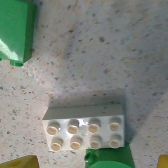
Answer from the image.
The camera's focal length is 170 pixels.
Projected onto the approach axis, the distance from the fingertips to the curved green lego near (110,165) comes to 33 millimetres.
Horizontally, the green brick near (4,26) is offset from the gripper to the left.
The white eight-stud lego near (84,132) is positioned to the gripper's left.
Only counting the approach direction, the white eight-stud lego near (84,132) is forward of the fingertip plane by 45 millimetres.
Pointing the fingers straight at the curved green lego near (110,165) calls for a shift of 11 millimetres to the right and 37 millimetres down.
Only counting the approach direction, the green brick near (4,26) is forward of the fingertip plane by 49 millimetres.
